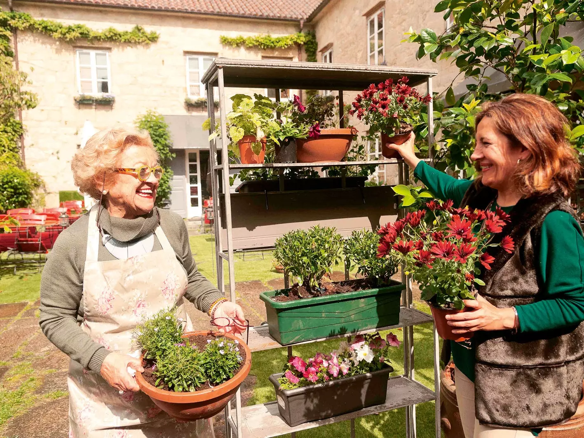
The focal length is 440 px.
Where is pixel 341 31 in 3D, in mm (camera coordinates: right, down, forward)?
(1445, -5442, 12735)

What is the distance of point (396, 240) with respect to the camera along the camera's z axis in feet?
5.59

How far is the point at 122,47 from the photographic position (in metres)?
13.5

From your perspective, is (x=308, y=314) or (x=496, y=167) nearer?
(x=496, y=167)

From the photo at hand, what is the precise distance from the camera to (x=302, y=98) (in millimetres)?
14739

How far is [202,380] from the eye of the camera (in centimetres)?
158

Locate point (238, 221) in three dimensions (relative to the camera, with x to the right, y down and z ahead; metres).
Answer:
(-0.27, 0.01, 2.25)

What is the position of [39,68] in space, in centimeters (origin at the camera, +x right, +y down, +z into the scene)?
(-734, -437, 1287)

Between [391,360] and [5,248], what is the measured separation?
750 centimetres

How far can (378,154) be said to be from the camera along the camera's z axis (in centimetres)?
288

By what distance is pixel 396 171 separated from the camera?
9.46 m

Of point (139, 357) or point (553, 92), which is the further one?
point (553, 92)

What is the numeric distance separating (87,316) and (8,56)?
13863 millimetres

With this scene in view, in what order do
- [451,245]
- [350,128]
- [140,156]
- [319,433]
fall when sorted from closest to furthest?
[451,245]
[140,156]
[350,128]
[319,433]

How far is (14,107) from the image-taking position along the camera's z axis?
11.3 meters

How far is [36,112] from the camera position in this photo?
12.9 meters

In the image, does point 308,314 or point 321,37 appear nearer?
point 308,314

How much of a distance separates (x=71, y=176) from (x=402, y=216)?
12.7 m

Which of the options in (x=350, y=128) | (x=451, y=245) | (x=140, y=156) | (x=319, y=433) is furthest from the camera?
(x=319, y=433)

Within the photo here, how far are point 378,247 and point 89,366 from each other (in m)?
1.18

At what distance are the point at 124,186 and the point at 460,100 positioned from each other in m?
1.93

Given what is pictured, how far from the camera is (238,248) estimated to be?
7.34ft

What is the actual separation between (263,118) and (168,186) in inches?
485
